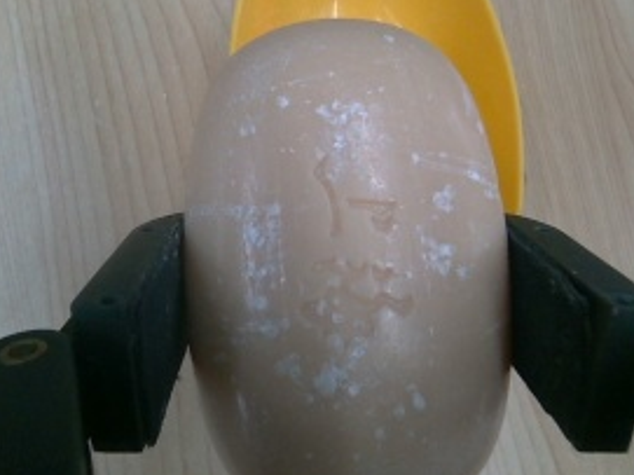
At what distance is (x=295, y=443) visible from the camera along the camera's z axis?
70 millimetres

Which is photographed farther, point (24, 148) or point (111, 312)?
point (24, 148)

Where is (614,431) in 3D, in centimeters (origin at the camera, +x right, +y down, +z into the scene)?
(4.0, 2.6, 7.1)

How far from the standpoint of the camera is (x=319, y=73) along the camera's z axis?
2.91 inches

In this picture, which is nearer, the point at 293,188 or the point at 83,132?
the point at 293,188

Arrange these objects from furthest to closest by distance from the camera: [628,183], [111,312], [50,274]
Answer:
[628,183]
[50,274]
[111,312]

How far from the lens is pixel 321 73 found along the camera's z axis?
7.4 cm

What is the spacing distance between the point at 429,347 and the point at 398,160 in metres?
0.026

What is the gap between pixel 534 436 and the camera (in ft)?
0.612

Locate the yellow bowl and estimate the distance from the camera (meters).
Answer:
(490, 85), 0.132 meters

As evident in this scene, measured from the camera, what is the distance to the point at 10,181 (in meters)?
0.173

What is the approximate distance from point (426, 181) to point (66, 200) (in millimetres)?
146

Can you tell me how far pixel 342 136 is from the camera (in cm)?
7.2

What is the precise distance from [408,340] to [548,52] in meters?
0.171

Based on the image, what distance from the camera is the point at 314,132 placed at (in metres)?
0.072

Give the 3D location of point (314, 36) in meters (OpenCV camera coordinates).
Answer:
(0.000, -0.031, 0.078)

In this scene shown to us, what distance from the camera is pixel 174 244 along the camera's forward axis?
3.18 inches
